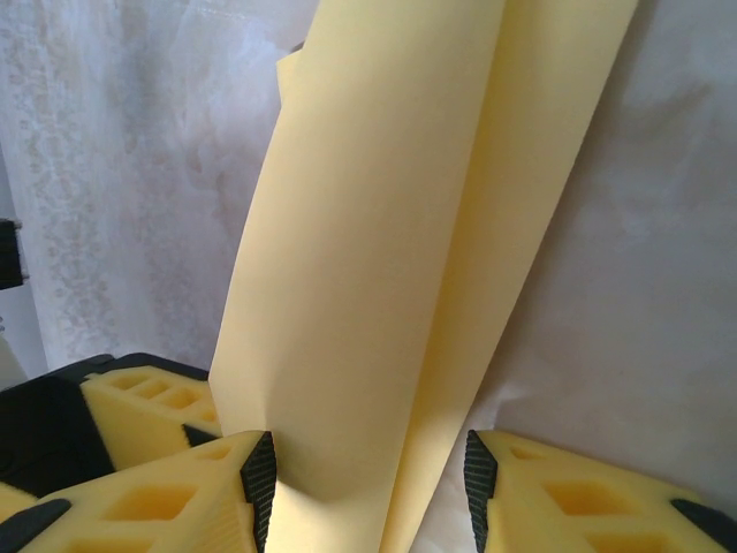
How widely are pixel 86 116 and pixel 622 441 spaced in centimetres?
31.2

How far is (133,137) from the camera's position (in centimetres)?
21.6

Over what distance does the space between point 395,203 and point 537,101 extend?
31 millimetres

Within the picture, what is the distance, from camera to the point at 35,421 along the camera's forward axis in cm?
14.3

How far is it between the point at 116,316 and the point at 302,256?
0.247m

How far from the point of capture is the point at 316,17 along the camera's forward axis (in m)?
0.098

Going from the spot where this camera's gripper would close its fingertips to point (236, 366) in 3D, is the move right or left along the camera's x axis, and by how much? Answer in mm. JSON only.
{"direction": "left", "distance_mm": 35}

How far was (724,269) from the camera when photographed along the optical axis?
0.061 metres

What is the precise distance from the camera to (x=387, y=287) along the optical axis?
93 millimetres

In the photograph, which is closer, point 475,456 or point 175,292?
point 475,456

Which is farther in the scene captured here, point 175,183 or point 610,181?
point 175,183

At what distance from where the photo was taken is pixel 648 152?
0.065 metres

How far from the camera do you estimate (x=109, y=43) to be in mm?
217

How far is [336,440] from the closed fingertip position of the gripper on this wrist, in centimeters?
1.4

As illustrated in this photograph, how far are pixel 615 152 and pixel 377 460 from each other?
0.257 feet

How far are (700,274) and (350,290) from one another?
2.40 inches

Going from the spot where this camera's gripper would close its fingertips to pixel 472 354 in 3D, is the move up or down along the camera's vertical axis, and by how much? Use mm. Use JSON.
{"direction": "up", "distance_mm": 21}

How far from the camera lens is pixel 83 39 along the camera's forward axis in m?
0.246

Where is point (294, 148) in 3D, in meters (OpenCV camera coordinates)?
(-0.017, -0.030, 0.103)

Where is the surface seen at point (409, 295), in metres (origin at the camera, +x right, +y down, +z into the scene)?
(0.008, 0.003, 0.092)

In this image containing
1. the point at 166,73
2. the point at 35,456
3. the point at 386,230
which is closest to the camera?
the point at 386,230

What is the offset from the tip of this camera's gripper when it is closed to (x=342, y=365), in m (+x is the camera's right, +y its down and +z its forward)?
(-0.006, -0.017, 0.007)

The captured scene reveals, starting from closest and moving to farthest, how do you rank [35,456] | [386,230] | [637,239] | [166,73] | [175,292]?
1. [637,239]
2. [386,230]
3. [35,456]
4. [166,73]
5. [175,292]

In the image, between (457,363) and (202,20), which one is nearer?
(457,363)

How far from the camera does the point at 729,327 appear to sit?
0.201 feet

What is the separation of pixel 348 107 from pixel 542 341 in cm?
5.9

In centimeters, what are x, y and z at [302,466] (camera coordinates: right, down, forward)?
(-1.6, 4.5, 11.0)
